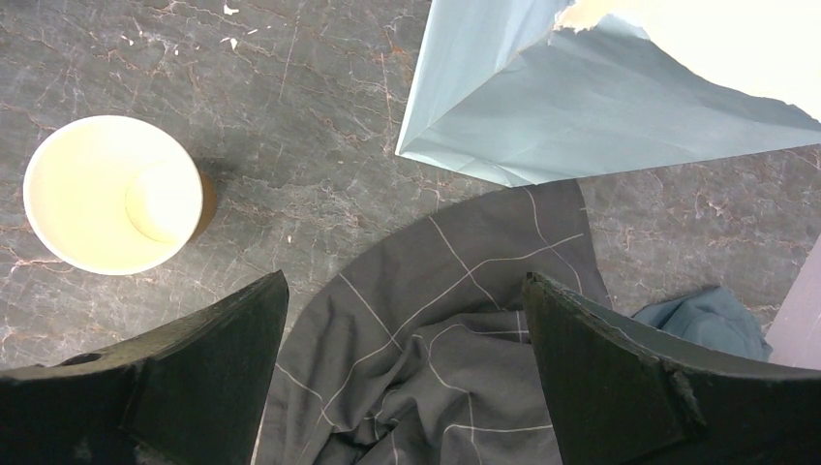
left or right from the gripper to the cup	Left
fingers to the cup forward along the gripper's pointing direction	124 millimetres
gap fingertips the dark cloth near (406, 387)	192 millimetres
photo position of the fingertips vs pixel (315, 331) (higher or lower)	Higher
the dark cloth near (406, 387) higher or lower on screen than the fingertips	Lower
